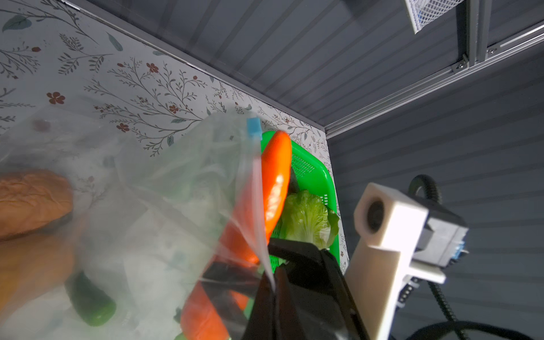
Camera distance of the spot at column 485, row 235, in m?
Close to 0.480 m.
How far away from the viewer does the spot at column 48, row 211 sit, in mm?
It's 207 mm away.
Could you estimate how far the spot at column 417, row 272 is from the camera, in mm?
Roughly 105 mm from the viewpoint.
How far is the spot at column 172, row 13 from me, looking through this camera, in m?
Maybe 0.357 m.
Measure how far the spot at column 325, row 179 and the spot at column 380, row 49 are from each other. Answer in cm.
I'd say 32.5 cm.
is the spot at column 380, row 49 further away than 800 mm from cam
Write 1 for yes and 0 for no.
0
